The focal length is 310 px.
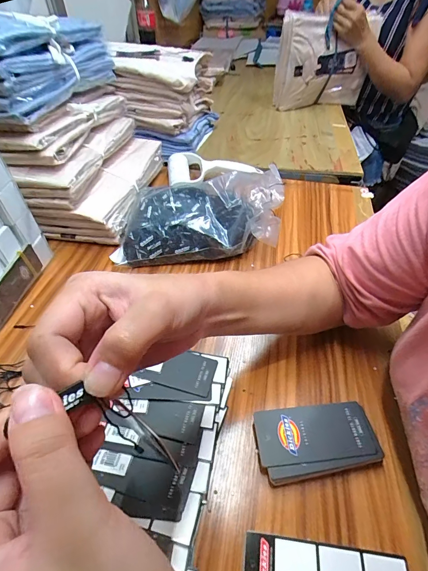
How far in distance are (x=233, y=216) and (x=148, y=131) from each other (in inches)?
12.54

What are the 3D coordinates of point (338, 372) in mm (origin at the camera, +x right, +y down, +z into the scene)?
(145, 101, 355)

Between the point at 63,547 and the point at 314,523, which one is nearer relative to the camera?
the point at 63,547

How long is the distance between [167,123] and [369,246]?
50.9 cm

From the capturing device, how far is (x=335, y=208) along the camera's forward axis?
574mm

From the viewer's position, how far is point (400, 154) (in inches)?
42.54

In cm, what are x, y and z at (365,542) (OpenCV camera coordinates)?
(12.4, 21.0, 25.2)

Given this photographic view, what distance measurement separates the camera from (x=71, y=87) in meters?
0.47

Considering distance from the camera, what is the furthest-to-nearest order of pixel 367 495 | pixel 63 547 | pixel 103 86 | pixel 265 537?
pixel 103 86
pixel 367 495
pixel 265 537
pixel 63 547

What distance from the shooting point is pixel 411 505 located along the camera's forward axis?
0.874ft

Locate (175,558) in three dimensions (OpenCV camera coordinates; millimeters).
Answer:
(-29, 207, 238)

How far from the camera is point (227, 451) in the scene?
0.994ft

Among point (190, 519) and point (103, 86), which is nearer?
point (190, 519)

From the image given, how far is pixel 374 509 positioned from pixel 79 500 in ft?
0.91

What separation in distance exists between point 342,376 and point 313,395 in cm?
4.4

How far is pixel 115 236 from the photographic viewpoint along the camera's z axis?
1.608 feet

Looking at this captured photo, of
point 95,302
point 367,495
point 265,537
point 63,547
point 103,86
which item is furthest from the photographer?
point 103,86

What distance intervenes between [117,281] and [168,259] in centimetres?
30.1

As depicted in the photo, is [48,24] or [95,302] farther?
[48,24]

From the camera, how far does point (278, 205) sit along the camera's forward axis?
47.2cm

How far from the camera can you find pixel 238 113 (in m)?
0.91

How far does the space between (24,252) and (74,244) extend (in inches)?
3.92

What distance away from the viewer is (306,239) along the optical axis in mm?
518
